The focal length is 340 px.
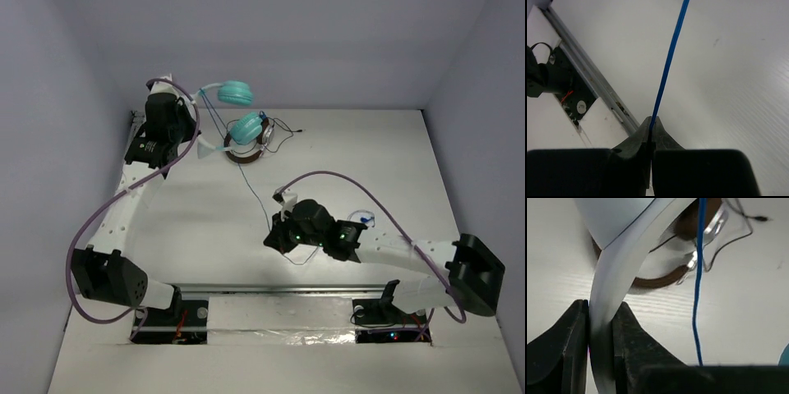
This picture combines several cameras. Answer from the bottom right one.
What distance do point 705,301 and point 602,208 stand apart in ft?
1.347

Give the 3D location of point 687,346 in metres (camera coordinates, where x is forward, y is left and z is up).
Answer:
(0.484, -0.040, -0.069)

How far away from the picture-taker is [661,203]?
0.101 metres

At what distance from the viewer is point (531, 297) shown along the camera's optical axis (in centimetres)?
40.4

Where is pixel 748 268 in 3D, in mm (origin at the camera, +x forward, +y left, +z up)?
(547, -140, 45)

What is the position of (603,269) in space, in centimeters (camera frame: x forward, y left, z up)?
(11.4, 1.9, 0.9)

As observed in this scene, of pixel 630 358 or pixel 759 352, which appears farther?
pixel 759 352

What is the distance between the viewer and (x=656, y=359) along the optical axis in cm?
8.5

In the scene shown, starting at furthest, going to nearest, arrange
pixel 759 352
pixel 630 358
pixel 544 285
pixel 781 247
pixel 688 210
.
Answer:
pixel 781 247
pixel 759 352
pixel 688 210
pixel 544 285
pixel 630 358

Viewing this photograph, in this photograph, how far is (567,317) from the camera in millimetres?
119

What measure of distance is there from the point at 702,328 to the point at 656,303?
0.078 m

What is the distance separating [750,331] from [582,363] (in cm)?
44.8

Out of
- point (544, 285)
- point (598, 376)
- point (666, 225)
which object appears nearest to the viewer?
point (666, 225)

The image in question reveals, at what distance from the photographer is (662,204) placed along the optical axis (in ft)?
0.332

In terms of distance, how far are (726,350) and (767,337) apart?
0.248 ft

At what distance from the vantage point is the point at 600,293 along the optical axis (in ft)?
0.381

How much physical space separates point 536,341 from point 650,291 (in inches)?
14.89

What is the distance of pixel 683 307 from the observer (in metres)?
0.490

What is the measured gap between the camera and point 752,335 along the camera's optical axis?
1.742ft

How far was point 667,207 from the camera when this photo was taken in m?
0.102

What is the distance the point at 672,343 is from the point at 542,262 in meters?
0.206

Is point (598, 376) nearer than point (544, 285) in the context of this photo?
Yes

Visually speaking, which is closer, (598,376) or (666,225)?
(666,225)
